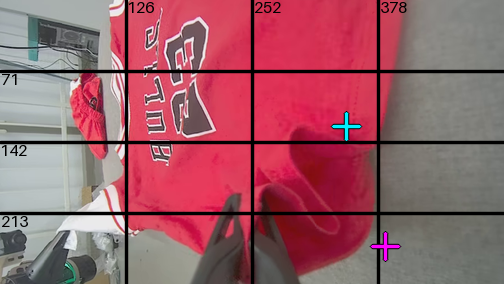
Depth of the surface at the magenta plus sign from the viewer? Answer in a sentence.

The surface at the magenta plus sign lies at roughly 118 mm from the camera.

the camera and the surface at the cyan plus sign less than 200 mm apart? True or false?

true

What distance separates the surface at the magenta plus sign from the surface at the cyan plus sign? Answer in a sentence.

Between the surface at the magenta plus sign and the surface at the cyan plus sign, the distance is 54 mm.

